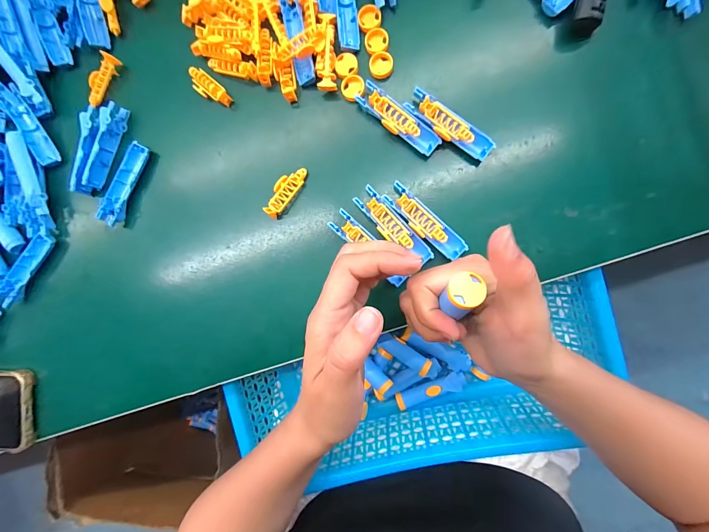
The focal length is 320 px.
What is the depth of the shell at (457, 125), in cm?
25.2
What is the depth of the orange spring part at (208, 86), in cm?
28.2
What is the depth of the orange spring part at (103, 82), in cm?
28.9
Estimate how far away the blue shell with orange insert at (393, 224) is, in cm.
25.8
